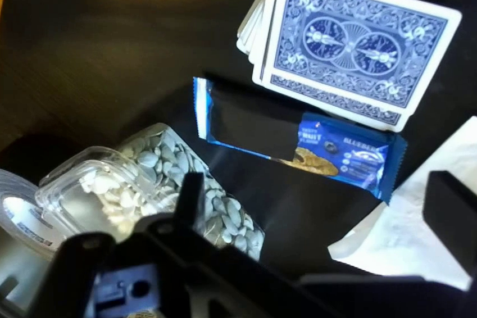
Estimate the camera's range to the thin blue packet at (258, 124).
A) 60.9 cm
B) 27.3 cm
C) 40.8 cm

B

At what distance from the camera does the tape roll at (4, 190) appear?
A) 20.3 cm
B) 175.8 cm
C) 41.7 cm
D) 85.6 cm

C

